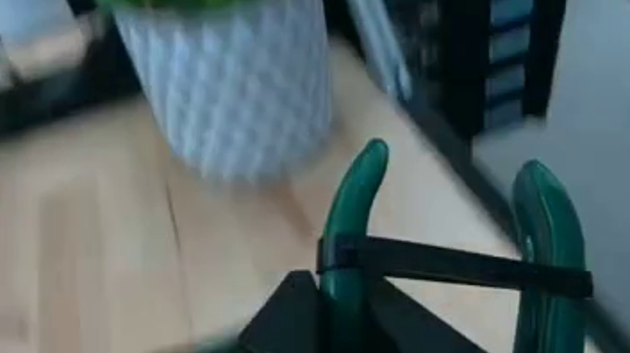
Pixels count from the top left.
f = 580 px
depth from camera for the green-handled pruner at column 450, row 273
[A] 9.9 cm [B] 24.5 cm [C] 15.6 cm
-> [A]
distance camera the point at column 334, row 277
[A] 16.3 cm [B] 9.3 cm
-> [B]
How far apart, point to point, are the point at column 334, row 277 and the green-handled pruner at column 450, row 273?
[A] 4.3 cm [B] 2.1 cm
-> [B]
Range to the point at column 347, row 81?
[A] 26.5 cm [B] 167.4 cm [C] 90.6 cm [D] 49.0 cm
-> [D]
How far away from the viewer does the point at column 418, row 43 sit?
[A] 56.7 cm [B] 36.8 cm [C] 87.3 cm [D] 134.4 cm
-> [A]
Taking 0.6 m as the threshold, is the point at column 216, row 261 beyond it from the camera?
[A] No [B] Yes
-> [A]
